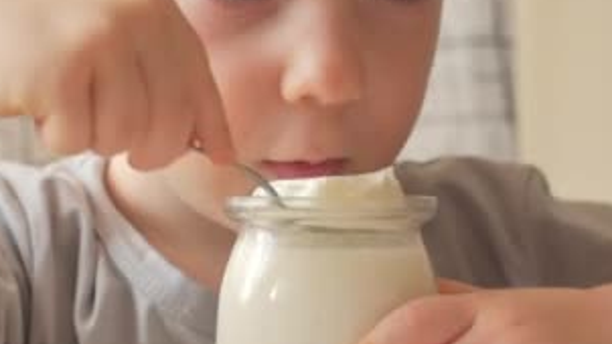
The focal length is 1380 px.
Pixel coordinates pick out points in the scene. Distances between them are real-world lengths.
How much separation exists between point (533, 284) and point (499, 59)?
41 centimetres

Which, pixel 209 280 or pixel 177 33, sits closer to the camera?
pixel 177 33

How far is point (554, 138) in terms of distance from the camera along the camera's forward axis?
1650mm

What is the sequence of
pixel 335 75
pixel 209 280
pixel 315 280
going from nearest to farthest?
1. pixel 315 280
2. pixel 335 75
3. pixel 209 280

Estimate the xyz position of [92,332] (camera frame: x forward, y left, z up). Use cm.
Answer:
(83, 13, -10)

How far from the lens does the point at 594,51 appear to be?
164 cm

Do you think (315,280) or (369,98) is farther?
(369,98)

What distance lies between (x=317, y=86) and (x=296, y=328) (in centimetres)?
18

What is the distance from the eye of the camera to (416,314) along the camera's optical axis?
1.91ft

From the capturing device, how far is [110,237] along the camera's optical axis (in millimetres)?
861

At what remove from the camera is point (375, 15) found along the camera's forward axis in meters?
0.78

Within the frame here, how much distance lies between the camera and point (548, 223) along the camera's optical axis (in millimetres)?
975

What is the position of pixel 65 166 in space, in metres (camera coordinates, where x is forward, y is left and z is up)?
(0.93, 0.16, 0.00)

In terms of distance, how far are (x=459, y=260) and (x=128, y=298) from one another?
24 cm

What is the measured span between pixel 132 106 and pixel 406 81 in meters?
0.27

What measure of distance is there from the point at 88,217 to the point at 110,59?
0.30 meters

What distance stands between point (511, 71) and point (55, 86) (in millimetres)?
823

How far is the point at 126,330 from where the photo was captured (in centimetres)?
84

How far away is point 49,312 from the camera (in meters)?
0.83

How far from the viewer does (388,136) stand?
0.81 metres

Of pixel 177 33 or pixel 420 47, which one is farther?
pixel 420 47

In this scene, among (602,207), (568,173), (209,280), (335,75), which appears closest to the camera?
(335,75)

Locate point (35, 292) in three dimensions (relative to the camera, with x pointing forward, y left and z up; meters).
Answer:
(0.83, 0.16, -0.07)
